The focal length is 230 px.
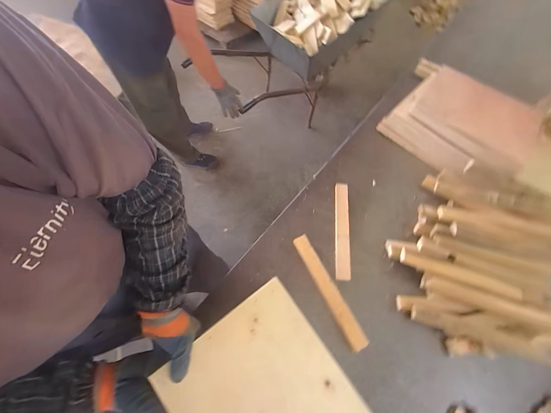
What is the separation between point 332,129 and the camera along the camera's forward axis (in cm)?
199.0

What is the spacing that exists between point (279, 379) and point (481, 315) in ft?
1.658

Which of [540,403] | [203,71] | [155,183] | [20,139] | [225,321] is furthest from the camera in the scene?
[203,71]

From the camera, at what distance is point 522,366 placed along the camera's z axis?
0.539 m

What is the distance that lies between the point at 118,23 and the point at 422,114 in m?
1.137

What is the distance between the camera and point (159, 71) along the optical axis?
1.017 meters

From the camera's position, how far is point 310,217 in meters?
0.689

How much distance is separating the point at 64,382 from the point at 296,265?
1.552 feet

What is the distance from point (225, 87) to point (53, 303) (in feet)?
3.450

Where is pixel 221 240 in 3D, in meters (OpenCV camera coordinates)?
(-0.333, 0.207, 1.432)

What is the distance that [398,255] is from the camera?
1.955ft

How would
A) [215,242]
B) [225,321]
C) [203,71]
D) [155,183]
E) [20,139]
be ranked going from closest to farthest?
1. [20,139]
2. [155,183]
3. [225,321]
4. [203,71]
5. [215,242]

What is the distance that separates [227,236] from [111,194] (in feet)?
3.827

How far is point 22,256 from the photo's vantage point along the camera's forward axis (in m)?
0.192

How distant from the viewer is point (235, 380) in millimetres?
444

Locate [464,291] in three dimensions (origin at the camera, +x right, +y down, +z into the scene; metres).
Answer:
(0.462, 0.208, 0.571)

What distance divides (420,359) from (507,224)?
1.455 feet

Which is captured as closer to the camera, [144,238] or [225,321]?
[144,238]

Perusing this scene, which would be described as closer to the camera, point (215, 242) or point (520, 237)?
point (520, 237)

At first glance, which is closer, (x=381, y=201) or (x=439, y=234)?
(x=439, y=234)

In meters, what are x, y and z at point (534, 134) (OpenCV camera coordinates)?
(0.900, -0.250, 0.814)

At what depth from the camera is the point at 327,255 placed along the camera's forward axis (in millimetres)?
635

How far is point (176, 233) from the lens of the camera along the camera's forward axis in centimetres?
40.5
